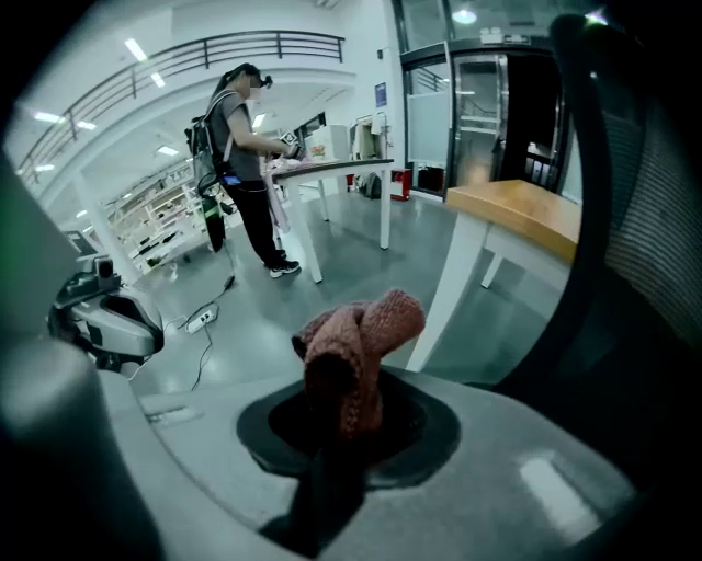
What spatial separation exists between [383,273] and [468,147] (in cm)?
235.6

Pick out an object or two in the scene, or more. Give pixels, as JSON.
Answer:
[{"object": "wooden tabletop", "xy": [516, 214]}, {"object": "person", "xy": [236, 165]}]

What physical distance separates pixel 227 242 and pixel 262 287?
1507 mm

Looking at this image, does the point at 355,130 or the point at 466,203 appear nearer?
the point at 466,203

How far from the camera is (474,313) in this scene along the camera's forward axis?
2.814 ft

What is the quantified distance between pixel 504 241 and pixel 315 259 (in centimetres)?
101.2

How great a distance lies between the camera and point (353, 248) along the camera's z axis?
1.501 metres

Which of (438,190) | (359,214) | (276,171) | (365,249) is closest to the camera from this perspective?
(276,171)

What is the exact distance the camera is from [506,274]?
1.070m

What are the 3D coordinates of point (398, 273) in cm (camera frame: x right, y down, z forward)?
(32.9, -7.5, 118.3)

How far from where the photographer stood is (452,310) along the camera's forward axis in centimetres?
31.3

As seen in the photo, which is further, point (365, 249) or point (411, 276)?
point (365, 249)

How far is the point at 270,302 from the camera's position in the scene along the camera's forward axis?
1081mm

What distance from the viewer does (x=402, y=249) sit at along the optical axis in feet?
4.666

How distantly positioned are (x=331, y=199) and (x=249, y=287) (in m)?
2.317

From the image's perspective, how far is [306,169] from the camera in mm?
706

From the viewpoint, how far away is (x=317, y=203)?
279.2cm

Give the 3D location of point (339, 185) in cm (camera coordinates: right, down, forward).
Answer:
(-29.7, -206.8, 319.0)
